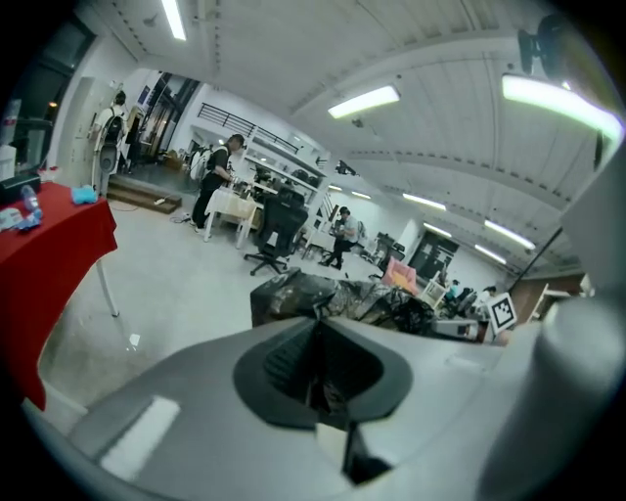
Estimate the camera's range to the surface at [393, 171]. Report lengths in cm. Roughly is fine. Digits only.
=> 356
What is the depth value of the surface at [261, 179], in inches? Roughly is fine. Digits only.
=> 118
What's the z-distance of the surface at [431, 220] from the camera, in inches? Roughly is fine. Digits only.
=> 185
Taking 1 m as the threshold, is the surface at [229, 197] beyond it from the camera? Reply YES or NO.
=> YES
